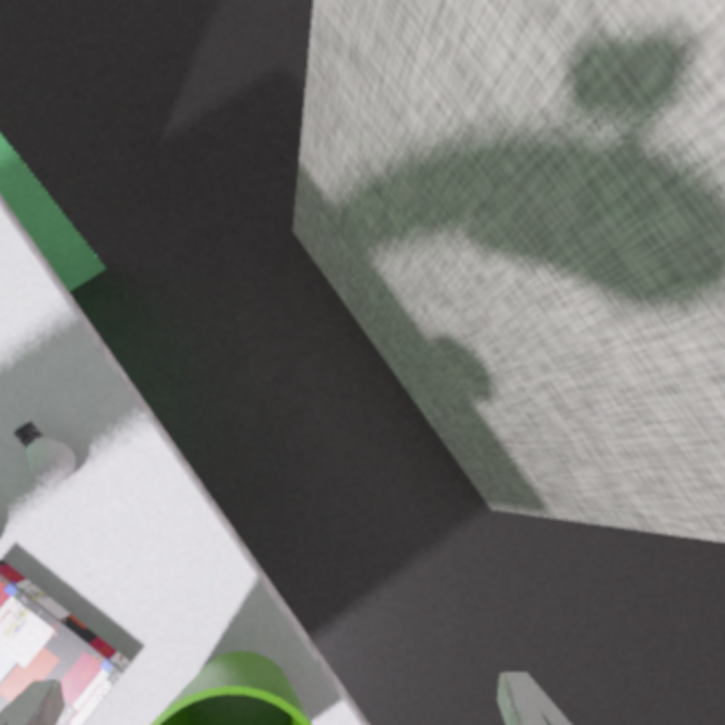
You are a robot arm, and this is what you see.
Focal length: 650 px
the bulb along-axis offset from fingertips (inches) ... 9.0
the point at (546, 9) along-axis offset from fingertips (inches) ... 14.5
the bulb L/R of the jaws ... left
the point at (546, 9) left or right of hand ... right
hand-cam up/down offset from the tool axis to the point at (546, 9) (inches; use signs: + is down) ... -7.5
